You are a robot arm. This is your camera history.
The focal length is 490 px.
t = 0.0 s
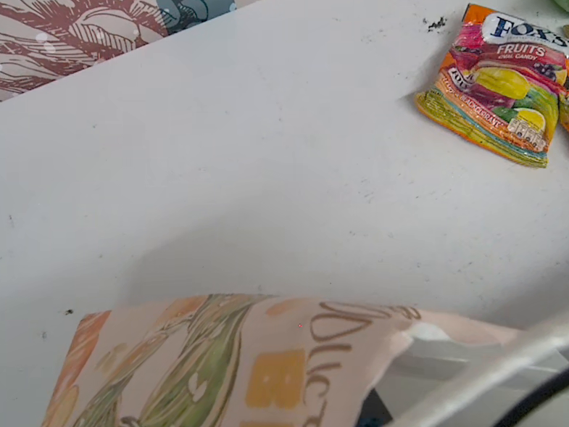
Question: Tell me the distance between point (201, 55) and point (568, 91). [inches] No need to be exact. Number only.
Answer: 15

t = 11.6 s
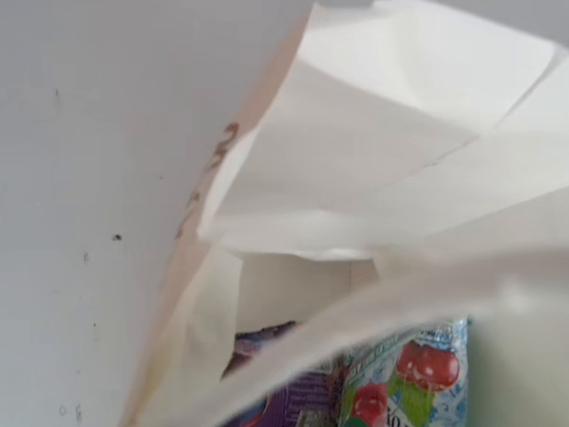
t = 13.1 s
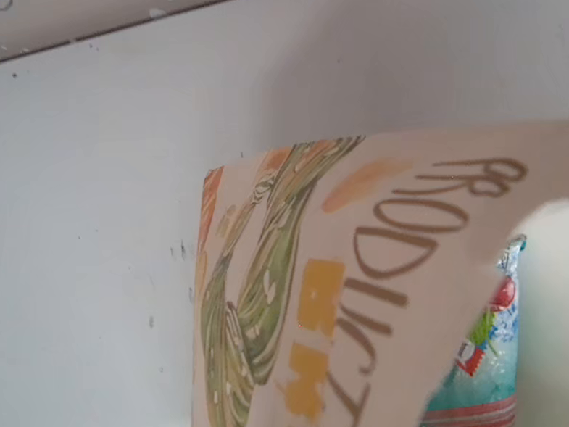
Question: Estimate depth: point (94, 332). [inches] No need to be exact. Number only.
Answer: 17

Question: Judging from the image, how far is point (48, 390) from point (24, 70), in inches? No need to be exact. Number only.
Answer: 12

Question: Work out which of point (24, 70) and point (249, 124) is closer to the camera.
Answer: point (249, 124)

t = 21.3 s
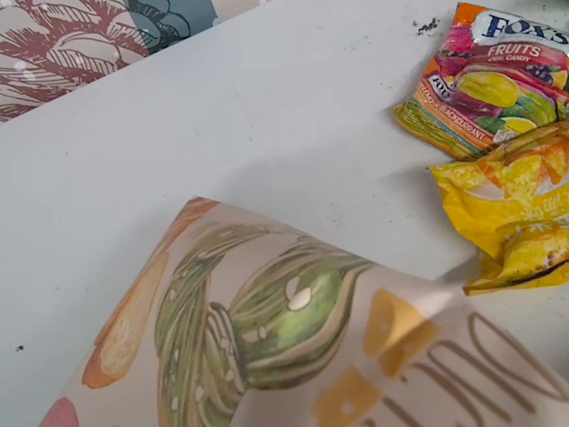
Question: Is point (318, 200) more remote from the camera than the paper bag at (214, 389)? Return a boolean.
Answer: true

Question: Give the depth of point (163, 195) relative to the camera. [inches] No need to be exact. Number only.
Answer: 18

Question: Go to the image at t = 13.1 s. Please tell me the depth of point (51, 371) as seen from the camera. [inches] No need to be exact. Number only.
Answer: 17

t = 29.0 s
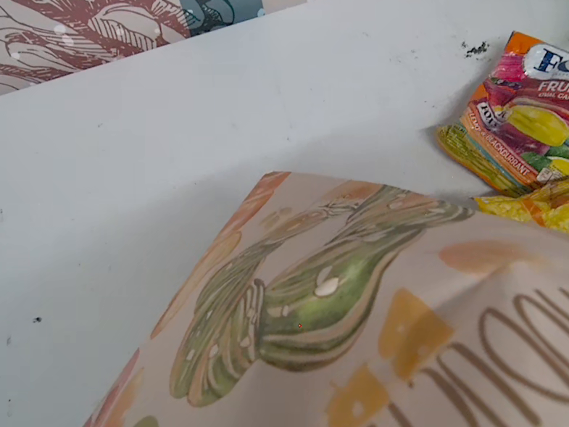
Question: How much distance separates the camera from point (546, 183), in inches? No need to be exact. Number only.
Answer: 15

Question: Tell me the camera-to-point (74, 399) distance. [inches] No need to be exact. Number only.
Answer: 14

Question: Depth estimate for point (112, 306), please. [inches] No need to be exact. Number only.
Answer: 16

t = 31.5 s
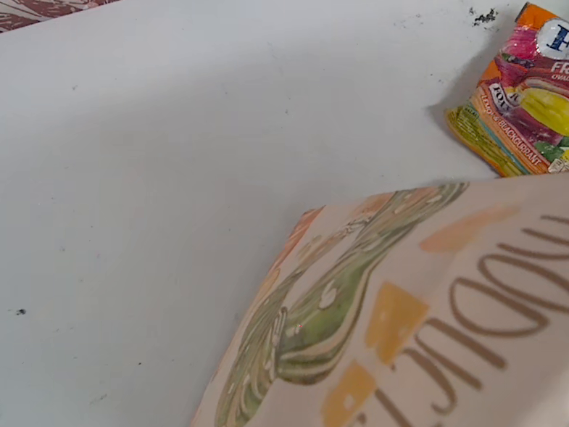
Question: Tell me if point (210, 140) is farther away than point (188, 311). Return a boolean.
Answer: true

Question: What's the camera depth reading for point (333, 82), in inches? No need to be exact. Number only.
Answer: 17

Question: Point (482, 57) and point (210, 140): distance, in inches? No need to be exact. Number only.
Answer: 10

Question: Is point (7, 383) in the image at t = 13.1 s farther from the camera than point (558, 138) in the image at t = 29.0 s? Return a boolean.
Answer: true

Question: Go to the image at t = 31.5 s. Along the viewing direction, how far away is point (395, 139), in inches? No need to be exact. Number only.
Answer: 16

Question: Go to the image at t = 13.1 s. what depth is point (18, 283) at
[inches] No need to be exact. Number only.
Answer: 18

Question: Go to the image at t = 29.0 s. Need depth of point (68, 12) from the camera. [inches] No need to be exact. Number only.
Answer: 20

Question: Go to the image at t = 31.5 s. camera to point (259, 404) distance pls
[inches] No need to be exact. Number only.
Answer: 5

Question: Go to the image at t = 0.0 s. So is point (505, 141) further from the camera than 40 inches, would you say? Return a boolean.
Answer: false

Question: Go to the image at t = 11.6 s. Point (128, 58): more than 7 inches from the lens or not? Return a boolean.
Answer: true

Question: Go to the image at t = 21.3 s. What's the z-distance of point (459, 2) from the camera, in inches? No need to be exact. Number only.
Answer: 18

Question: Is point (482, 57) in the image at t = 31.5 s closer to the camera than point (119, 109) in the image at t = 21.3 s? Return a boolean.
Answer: true

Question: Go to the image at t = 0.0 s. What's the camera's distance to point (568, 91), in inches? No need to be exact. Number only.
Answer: 18

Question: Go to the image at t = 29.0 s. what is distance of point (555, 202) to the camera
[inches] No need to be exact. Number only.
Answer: 13

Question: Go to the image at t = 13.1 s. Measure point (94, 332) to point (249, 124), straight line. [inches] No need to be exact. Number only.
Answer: 8

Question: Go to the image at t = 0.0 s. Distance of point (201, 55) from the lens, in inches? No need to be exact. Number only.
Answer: 22

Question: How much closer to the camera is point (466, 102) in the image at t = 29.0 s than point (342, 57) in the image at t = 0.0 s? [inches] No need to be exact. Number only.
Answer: 3

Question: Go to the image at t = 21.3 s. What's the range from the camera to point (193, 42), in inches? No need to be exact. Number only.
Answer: 22

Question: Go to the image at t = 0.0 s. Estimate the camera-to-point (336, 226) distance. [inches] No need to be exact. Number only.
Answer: 17

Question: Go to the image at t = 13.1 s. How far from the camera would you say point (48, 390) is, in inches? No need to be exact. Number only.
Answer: 17

